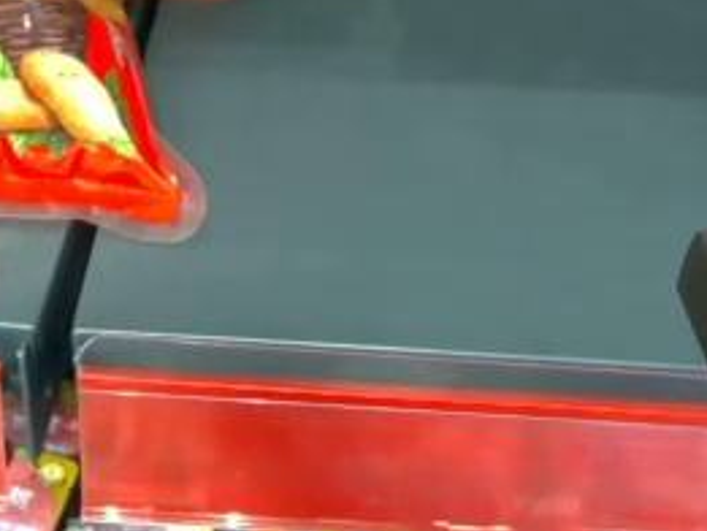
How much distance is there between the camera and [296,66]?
27.5cm

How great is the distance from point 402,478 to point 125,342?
0.239ft

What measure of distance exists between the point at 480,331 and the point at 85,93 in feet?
0.353

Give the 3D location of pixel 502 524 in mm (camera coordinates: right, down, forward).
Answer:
(36, 64, 220)

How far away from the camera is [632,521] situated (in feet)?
0.723

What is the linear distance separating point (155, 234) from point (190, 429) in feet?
0.160

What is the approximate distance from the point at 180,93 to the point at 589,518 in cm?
16.1

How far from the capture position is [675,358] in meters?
0.206

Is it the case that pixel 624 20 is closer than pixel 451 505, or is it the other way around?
pixel 451 505

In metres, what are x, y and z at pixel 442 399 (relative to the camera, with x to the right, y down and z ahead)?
(0.020, 0.031, 0.204)

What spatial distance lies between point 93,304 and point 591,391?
0.379 ft

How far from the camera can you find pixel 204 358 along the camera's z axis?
19.9 cm

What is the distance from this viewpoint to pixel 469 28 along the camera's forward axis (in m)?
0.301

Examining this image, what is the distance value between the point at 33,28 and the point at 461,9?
0.159 m

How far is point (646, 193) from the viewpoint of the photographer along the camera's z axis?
0.247 metres

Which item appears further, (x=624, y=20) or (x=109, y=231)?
(x=624, y=20)

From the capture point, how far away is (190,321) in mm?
201

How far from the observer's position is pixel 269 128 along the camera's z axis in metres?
0.252

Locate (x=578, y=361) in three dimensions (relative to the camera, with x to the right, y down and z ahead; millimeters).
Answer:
(49, 22, 202)

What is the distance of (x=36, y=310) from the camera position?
7.93 inches
